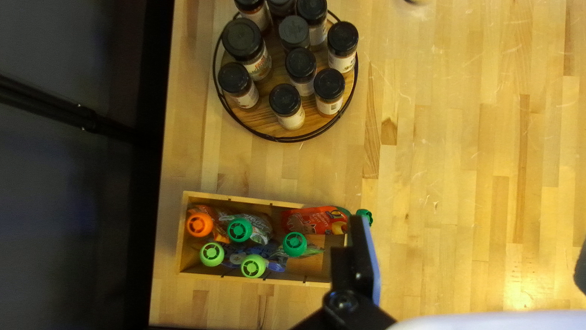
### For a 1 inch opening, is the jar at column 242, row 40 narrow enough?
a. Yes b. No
b

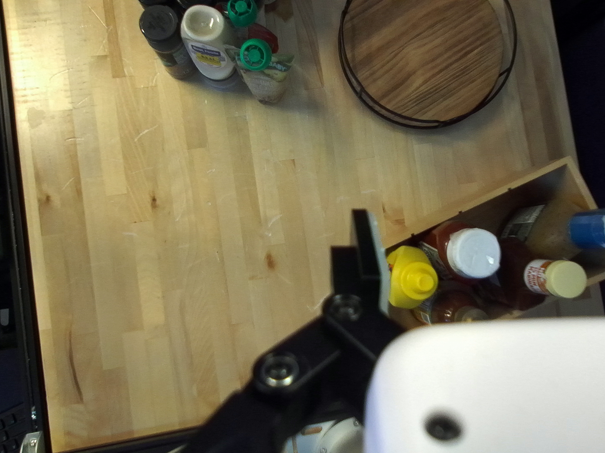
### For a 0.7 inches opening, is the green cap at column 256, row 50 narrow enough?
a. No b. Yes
a

